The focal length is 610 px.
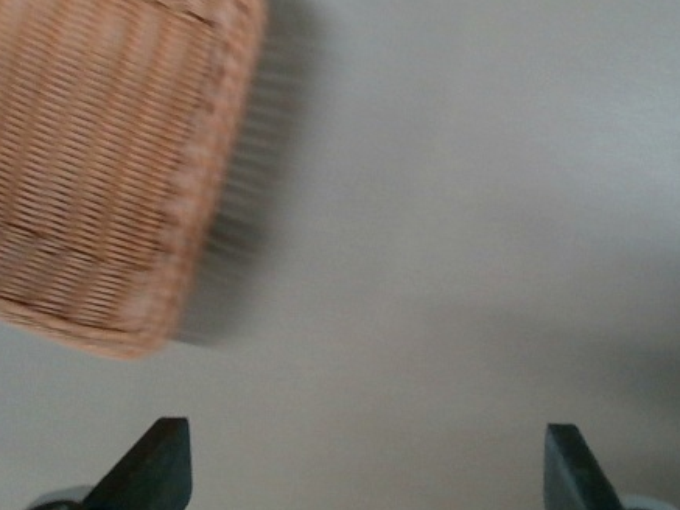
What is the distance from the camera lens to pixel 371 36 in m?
0.379

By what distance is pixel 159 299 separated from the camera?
1.210ft

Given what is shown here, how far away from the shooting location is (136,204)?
0.417 m

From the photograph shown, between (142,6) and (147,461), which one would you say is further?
(142,6)

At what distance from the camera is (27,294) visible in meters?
0.396

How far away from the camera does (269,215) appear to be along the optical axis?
41.0cm

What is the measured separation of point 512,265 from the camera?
15.56 inches

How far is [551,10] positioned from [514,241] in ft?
0.492

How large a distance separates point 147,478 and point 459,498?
0.350 m

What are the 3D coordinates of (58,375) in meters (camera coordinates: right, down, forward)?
(-0.199, 0.085, 0.455)

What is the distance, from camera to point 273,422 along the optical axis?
440mm

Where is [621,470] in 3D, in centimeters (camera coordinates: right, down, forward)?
(19.9, 15.3, 41.3)

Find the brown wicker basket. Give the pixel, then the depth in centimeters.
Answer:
(199, 81), 39.4 centimeters

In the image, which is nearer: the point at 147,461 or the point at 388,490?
the point at 147,461

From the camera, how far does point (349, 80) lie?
385mm

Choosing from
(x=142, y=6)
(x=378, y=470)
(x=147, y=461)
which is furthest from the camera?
(x=378, y=470)

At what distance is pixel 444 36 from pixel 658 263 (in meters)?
0.206

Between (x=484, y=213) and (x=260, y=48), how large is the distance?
180 mm
